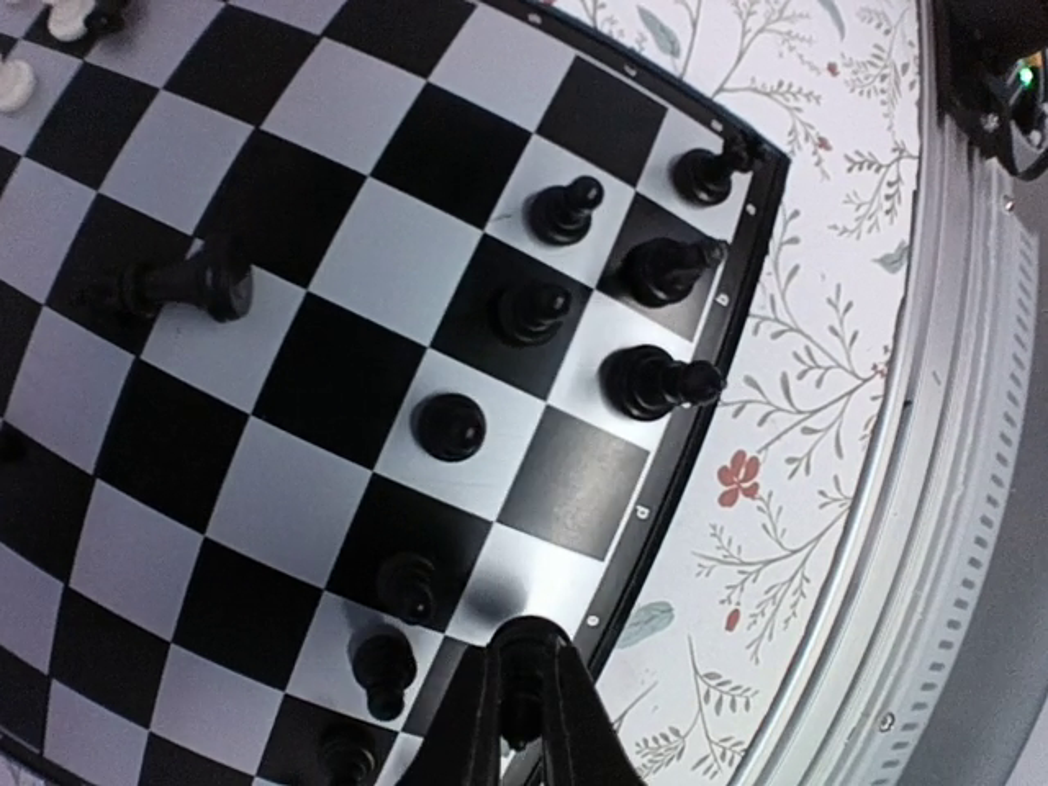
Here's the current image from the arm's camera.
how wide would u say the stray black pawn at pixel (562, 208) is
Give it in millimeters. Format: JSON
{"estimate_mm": 15}
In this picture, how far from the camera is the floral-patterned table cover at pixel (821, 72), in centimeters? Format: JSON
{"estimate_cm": 18.6}
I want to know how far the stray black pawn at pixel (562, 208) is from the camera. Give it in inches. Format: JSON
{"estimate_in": 5.1}
